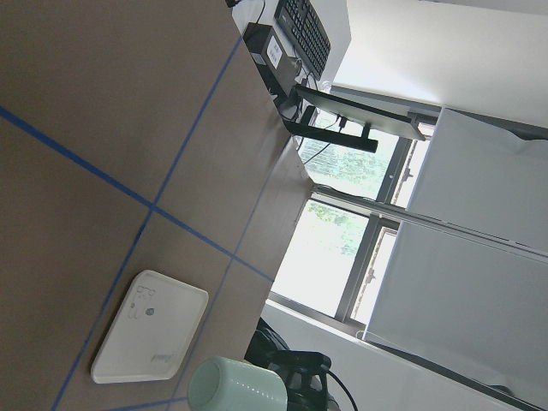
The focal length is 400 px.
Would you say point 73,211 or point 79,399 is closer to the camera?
point 73,211

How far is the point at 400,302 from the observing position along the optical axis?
2.59m

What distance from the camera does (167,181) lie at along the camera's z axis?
75.7cm

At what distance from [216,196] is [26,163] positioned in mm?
442

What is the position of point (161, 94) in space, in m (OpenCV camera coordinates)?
(-0.194, -0.194, 0.685)

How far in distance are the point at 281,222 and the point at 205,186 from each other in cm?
42.2

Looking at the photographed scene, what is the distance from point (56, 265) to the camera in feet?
1.97

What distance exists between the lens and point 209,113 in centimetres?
81.2

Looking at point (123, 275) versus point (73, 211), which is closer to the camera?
point (73, 211)

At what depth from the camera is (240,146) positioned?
3.098ft

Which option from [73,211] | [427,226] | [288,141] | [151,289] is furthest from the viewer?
[427,226]

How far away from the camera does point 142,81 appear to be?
0.64 metres

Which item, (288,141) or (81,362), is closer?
(81,362)

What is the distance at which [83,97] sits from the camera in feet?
1.84

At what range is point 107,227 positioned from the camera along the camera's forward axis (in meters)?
0.67

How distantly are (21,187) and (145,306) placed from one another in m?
0.36

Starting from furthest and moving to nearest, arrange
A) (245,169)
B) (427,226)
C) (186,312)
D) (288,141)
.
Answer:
(427,226) → (288,141) → (245,169) → (186,312)

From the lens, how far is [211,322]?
101.3 centimetres

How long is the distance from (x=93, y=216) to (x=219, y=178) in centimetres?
32.5

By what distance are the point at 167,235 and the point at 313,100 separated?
0.78 metres

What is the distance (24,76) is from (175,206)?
368 millimetres

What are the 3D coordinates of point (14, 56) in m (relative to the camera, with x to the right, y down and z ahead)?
(-0.306, -0.178, 0.467)

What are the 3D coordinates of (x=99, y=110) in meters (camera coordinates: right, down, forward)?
(-0.258, -0.143, 0.589)
